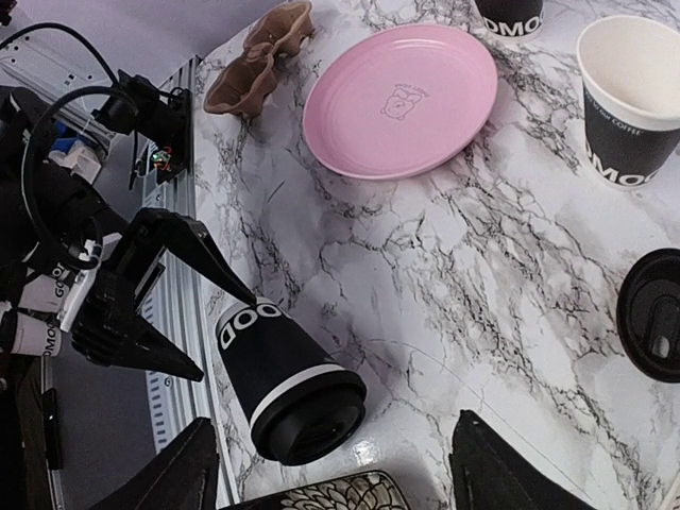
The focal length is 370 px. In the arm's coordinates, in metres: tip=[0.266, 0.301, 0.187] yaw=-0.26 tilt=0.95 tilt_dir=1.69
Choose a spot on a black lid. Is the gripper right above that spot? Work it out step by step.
Black lid: at (648, 310)
Where the gripper would land: (444, 409)
Gap right in the image: about 0.158 m
Gap up in the image: about 0.044 m
Image right, in the arm's axes = (cos(yaw), sin(yaw)) = (cos(-0.26), sin(-0.26)) = (0.966, -0.257)
Image up, in the arm's axes = (-sin(yaw), cos(yaw)) = (0.257, 0.966)
Move = gap right * image right + gap up * image up = 0.158 * (0.966, -0.257) + 0.044 * (0.257, 0.966) = (0.164, 0.002) m
New position = tip + move = (0.266, 0.301) + (0.164, 0.002) = (0.430, 0.303) m
Length of the move = sqrt(0.164^2 + 0.002^2) = 0.164 m
Lined up (within 0.02 m)? 0.164 >= 0.02, so no
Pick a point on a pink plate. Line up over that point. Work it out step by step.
Pink plate: at (407, 98)
Where the gripper would land: (444, 409)
Gap right in the image: about 0.003 m
Gap up in the image: about 0.284 m
Image right, in the arm's axes = (cos(yaw), sin(yaw)) = (cos(-0.26), sin(-0.26)) = (0.966, -0.257)
Image up, in the arm's axes = (-sin(yaw), cos(yaw)) = (0.257, 0.966)
Move = gap right * image right + gap up * image up = 0.003 * (0.966, -0.257) + 0.284 * (0.257, 0.966) = (0.076, 0.274) m
New position = tip + move = (0.266, 0.301) + (0.076, 0.274) = (0.342, 0.575) m
Length of the move = sqrt(0.076^2 + 0.274^2) = 0.284 m
Lined up before the move (within 0.02 m)? 0.284 >= 0.02, so no
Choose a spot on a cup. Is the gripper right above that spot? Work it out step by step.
Cup: at (513, 20)
Where the gripper would land: (444, 409)
Gap right in the image: about 0.131 m
Gap up in the image: about 0.318 m
Image right, in the arm's axes = (cos(yaw), sin(yaw)) = (cos(-0.26), sin(-0.26)) = (0.966, -0.257)
Image up, in the arm's axes = (-sin(yaw), cos(yaw)) = (0.257, 0.966)
Move = gap right * image right + gap up * image up = 0.131 * (0.966, -0.257) + 0.318 * (0.257, 0.966) = (0.208, 0.274) m
New position = tip + move = (0.266, 0.301) + (0.208, 0.274) = (0.474, 0.575) m
Length of the move = sqrt(0.208^2 + 0.274^2) = 0.344 m
Lined up (within 0.02 m)? 0.344 >= 0.02, so no
